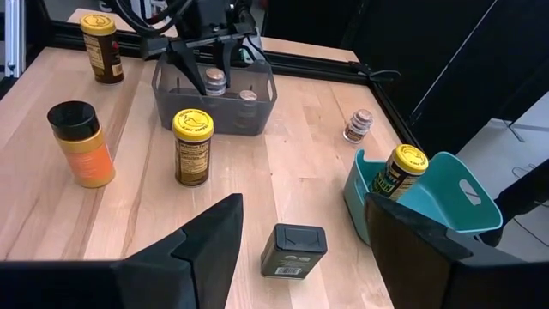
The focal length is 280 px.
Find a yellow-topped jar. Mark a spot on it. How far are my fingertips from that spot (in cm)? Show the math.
Where the fingertips would meet: at (302, 203), depth ≈ 10.9 cm
Yellow-topped jar: at (193, 121), depth ≈ 33.8 cm
Ahead = object depth − fingertip depth = 33.8 − 10.9 = 22.9 cm
Right of the fingertips ≈ -11.1 cm
Down from the fingertips ≈ -6.1 cm
Distance = √(ahead² + right² + down²) = √(22.9² + (-11.1)² + (-6.1)²) = 26.2 cm
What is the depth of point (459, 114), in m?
1.633
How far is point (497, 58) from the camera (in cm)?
137.2
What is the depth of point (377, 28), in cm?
125.9
